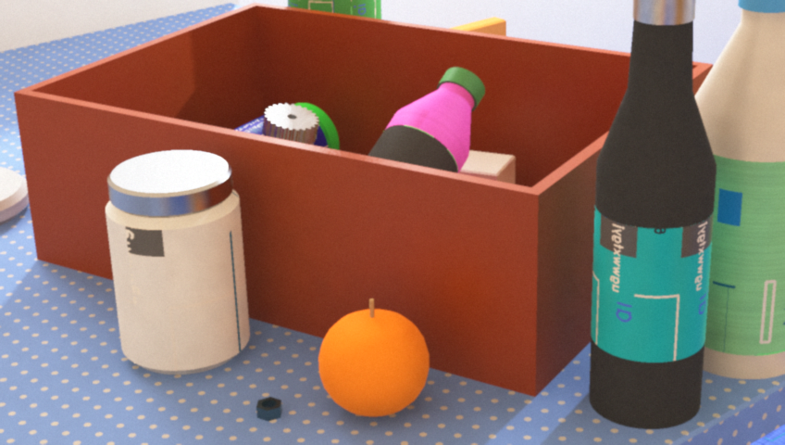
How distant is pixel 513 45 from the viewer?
984 mm

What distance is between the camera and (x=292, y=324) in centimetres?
84.3

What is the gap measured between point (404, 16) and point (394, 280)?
2.498m

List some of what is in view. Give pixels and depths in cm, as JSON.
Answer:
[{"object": "nut", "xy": [268, 409], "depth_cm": 74.6}, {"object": "jar", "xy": [178, 261], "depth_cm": 76.3}]

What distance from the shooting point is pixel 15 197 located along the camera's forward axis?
101.5 centimetres

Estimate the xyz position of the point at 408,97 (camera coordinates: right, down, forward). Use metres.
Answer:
(0.012, -0.094, 1.048)

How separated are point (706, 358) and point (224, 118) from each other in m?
0.463

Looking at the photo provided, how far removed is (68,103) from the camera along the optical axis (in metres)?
0.879

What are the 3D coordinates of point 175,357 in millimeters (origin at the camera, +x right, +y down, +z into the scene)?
(-123, 76, 786)

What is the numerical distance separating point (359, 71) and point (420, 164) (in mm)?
216

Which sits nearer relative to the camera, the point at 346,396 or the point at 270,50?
the point at 346,396

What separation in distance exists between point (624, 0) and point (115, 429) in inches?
103.63

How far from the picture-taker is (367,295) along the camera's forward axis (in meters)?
0.802

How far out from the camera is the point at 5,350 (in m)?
0.830

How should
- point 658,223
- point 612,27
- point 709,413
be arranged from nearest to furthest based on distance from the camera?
point 658,223 → point 709,413 → point 612,27

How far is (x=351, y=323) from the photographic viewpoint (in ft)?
2.409

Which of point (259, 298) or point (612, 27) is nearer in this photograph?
point (259, 298)

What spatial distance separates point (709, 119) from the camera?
73.2 centimetres
